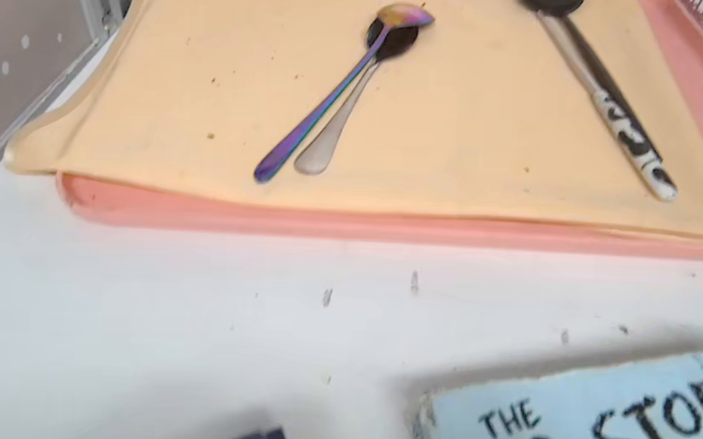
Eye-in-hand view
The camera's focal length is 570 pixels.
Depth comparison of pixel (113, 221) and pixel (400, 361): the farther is pixel (113, 221).
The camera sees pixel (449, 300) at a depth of 26.3 cm.
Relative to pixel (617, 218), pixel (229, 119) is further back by 5.4 cm.
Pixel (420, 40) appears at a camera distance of 41.3 cm.
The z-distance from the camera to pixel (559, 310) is 26.2 cm.
